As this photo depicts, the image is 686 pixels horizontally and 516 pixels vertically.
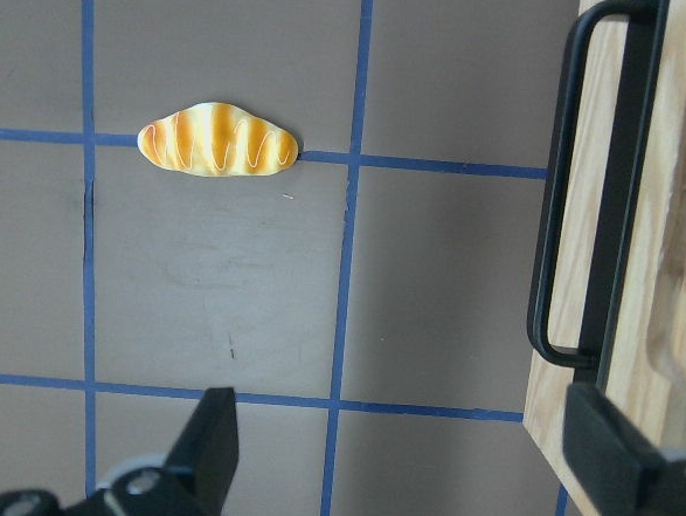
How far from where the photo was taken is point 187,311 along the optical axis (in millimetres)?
511

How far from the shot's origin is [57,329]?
1.697 ft

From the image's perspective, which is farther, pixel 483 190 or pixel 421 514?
pixel 421 514

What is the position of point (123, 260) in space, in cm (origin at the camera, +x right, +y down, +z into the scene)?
(-20.0, 0.2, 50.4)

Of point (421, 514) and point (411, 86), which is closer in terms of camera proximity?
point (411, 86)

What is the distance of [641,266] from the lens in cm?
22.7

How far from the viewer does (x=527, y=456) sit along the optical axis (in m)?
0.53

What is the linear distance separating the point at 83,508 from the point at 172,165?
0.39 meters

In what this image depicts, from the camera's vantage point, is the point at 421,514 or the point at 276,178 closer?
the point at 276,178

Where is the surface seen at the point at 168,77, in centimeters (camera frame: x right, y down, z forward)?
(-14.9, -15.4, 47.5)

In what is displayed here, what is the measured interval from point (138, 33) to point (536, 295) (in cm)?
39.5

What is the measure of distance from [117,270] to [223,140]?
0.16 meters

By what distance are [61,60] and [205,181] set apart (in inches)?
6.15

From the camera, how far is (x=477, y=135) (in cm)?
47.6

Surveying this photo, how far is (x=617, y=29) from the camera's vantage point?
0.872ft

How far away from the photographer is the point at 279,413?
1.727 feet

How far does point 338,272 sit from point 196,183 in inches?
5.84

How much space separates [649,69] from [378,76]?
0.28 m

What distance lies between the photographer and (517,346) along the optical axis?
50.8 cm

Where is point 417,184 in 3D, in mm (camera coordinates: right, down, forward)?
(66, -65, 485)

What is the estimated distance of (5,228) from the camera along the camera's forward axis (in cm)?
50.2
